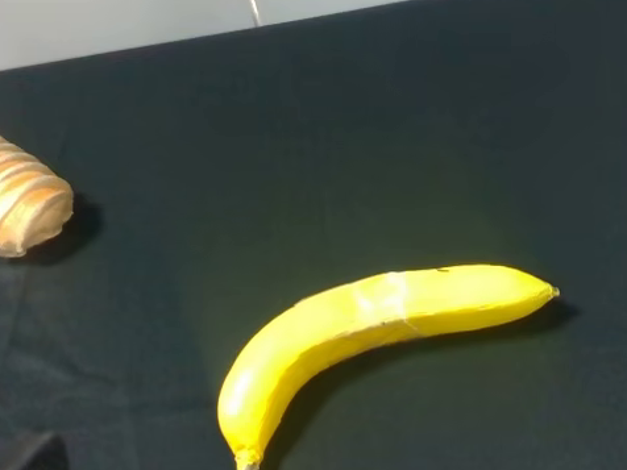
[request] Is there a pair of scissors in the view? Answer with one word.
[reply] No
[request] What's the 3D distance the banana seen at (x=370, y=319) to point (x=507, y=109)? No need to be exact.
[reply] 0.23 metres
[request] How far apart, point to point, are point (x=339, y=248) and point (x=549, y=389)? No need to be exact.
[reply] 0.16 metres
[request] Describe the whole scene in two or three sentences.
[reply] A bright yellow banana lies on a dark cloth and casts a shadow beside it. At the left edge is part of a light brown, ridged item that looks like a bread roll or pastry. A pale surface shows along the top, and a dark shape pokes in at the bottom left corner.
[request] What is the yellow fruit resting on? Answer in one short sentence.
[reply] The banana is resting on a dark cloth.
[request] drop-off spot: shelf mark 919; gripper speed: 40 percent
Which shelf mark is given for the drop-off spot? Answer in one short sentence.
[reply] The drop-off spot is at shelf mark 919.
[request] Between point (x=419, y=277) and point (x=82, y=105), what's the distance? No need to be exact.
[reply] 0.36 metres
